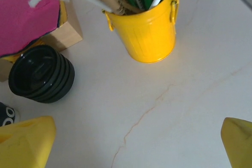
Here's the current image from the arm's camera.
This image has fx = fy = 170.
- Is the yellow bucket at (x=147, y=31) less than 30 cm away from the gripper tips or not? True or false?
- true
